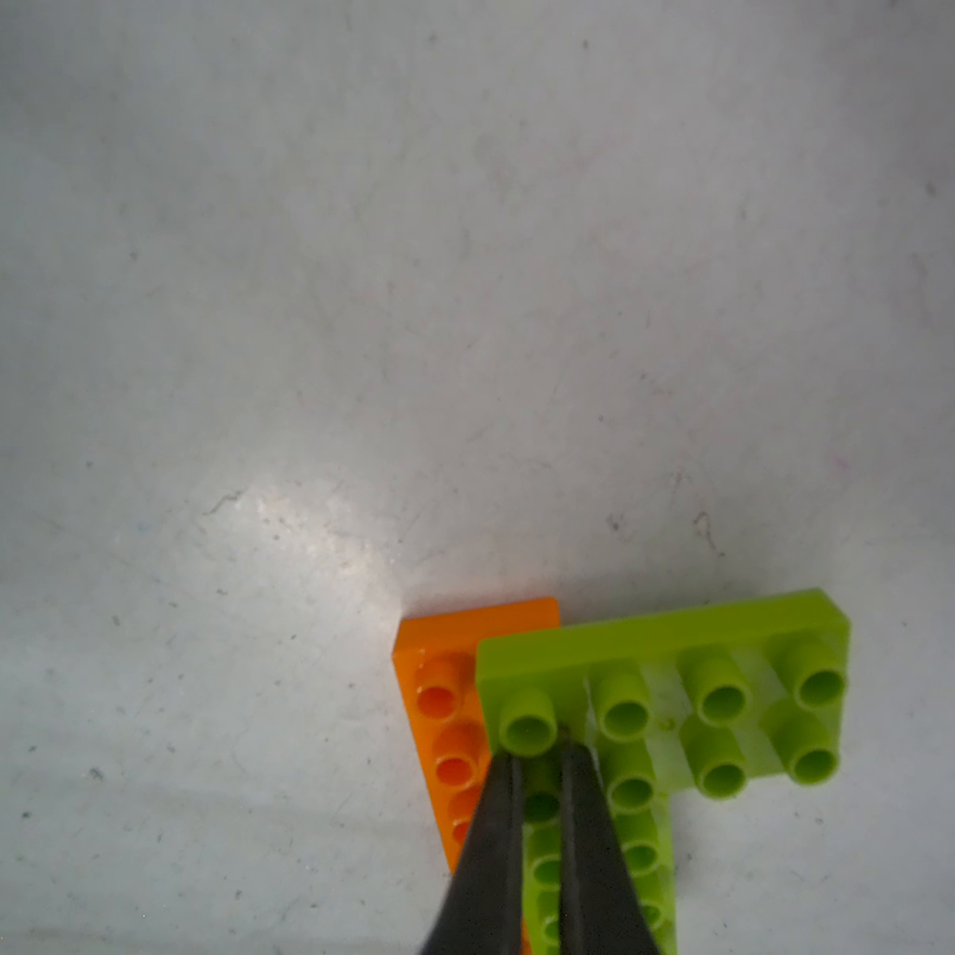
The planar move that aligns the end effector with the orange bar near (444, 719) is 1.9 centimeters to the left and 0.9 centimeters up.
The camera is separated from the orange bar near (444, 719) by 9.7 centimeters.
